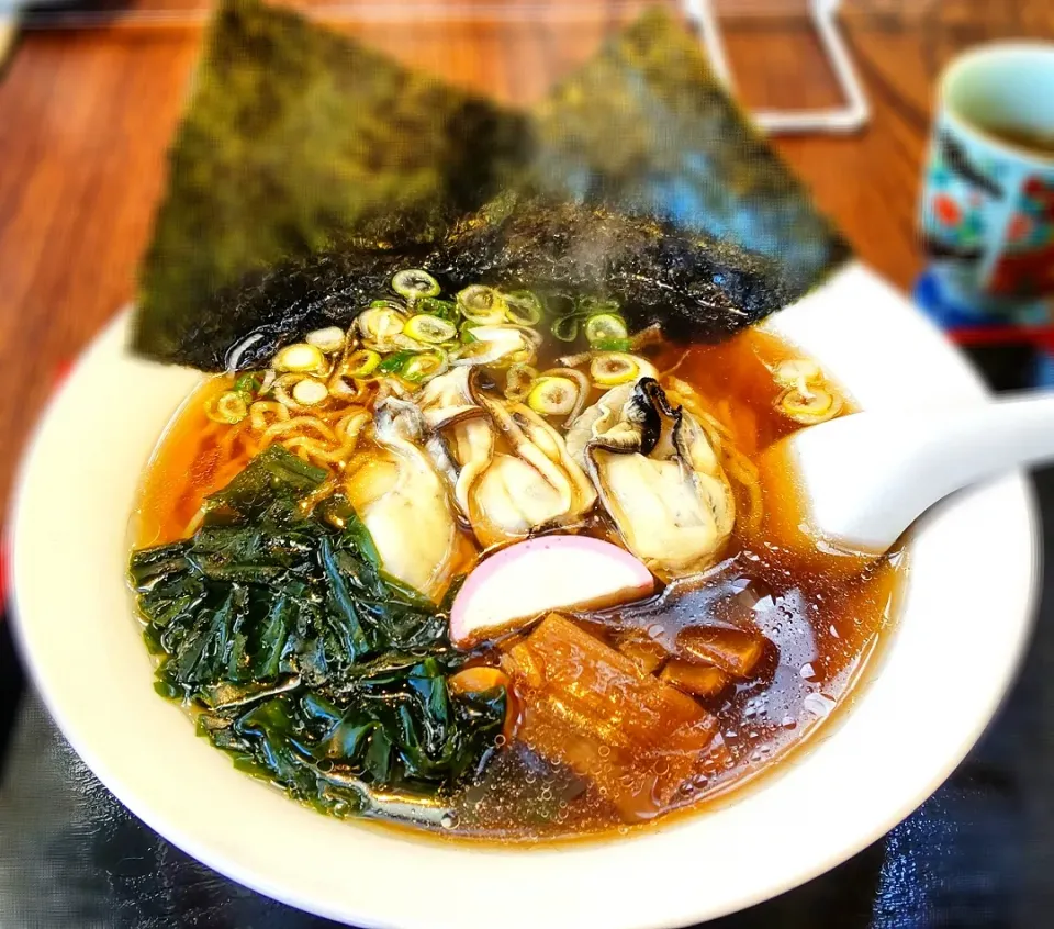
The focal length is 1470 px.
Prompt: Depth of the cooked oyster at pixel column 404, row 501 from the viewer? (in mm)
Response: ~342 millimetres

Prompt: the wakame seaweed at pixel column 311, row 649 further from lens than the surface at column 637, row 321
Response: no

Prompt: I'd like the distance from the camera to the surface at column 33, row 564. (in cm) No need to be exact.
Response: ~33 centimetres

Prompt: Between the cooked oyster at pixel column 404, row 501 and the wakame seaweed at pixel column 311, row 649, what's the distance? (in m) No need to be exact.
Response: ~0.04 metres

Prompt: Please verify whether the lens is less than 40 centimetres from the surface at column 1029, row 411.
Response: yes

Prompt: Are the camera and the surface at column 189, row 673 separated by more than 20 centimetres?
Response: yes

